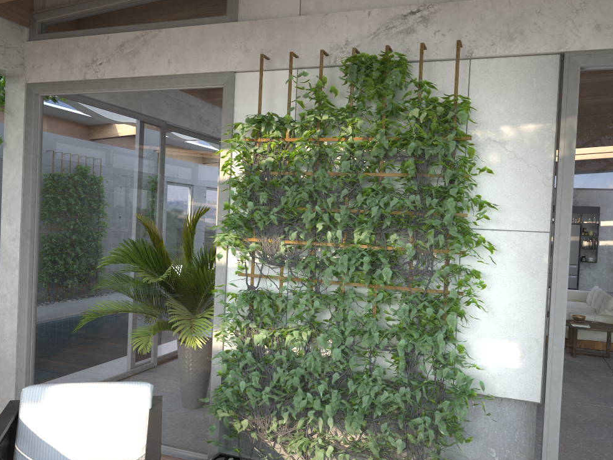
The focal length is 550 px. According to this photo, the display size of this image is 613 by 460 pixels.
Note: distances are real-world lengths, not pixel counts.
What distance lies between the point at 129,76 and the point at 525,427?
344cm

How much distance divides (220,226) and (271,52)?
1185 mm

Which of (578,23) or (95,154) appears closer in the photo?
(578,23)

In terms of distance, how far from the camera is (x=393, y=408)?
3.07 meters

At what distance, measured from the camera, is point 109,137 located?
409 cm

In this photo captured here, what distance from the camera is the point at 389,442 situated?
10.0ft

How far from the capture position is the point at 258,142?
11.4ft

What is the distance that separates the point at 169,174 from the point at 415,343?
2050mm

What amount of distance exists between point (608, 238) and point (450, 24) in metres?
1.47

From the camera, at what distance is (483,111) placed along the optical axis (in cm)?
313

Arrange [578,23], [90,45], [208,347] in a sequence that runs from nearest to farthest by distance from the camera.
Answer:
[578,23]
[208,347]
[90,45]

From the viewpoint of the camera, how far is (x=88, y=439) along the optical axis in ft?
9.27

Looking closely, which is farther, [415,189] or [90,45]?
[90,45]

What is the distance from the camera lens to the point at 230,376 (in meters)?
3.44

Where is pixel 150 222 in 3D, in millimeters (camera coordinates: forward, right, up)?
(3962, -1119, 51)

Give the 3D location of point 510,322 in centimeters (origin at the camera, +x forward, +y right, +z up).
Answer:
(308, 114, -52)

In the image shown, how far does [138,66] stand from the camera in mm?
3928

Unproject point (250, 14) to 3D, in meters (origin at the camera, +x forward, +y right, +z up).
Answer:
(3.65, -0.37, 1.42)

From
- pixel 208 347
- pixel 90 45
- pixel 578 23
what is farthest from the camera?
pixel 90 45

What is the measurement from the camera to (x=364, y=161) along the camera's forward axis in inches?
133

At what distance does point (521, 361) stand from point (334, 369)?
104 centimetres

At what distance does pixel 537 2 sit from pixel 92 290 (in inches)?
138
